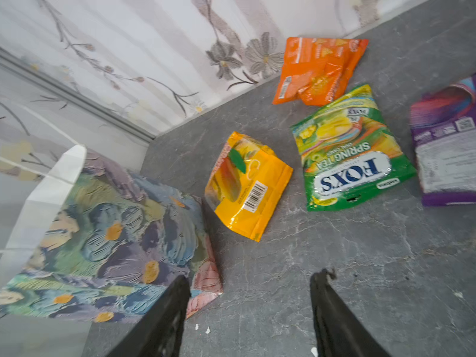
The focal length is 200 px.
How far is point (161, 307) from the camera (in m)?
0.078
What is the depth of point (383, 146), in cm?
25.7
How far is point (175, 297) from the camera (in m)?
0.086
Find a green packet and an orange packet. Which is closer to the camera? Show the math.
Green packet: at (355, 162), depth ≈ 26.9 cm
Orange packet: at (250, 176), depth ≈ 33.8 cm
Comparison: 26.9 < 33.8
Answer: green packet
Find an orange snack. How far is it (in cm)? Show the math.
Pixel: (320, 61)
Edge pixels: (319, 105), (321, 38)
Apparent size = √((321 − 319)² + (105 − 38)²) = 67 px
Physical size ≈ 11.6 cm
Distance = focal length × physical size ÷ apparent size = 200 × 11.6 ÷ 67 = 34.6 cm
